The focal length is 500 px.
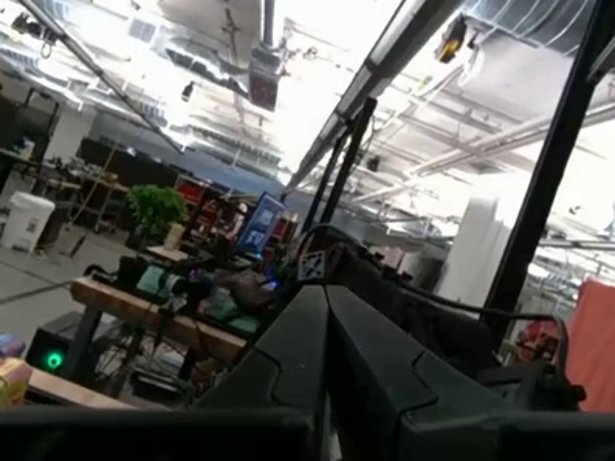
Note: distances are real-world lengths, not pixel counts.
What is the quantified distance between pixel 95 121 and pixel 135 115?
48.8 cm

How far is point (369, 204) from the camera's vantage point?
566.2 cm

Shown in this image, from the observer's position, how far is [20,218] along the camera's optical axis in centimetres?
500.8

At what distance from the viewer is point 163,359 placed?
3.087m

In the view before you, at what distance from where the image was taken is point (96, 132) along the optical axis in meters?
5.499

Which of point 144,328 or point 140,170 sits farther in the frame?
point 140,170

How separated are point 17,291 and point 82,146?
6.968 ft

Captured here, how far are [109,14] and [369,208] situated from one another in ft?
11.173

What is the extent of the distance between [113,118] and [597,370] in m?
5.060

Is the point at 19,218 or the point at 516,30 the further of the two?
the point at 19,218

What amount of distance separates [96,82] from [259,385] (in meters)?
6.011

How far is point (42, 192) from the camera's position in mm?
5423

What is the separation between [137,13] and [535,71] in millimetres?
3708

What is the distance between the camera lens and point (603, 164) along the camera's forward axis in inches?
169.15

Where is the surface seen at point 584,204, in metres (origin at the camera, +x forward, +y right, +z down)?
(5.210, 2.813, -0.261)

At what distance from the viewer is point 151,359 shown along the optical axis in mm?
2963

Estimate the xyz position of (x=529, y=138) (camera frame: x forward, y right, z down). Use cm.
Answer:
(429.8, 186.2, -77.8)

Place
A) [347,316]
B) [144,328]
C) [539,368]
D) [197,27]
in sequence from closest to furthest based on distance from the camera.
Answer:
[347,316] < [539,368] < [144,328] < [197,27]

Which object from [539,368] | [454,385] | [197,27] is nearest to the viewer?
[454,385]

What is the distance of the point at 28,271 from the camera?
449.5cm

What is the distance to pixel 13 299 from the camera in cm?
370.6

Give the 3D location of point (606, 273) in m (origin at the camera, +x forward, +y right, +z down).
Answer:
(5.140, 2.985, 0.426)

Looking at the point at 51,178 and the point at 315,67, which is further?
the point at 51,178
